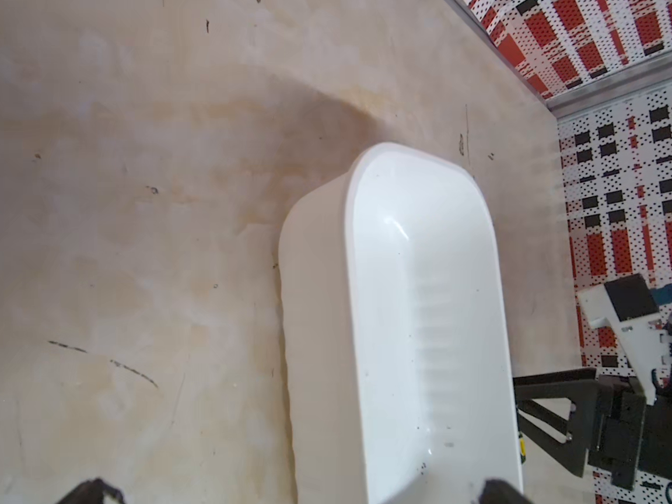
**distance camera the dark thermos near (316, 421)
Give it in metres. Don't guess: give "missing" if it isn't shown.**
missing

**Next, the distance between point (195, 63) and point (232, 263). Give it in metres.**
Approx. 0.105 metres.

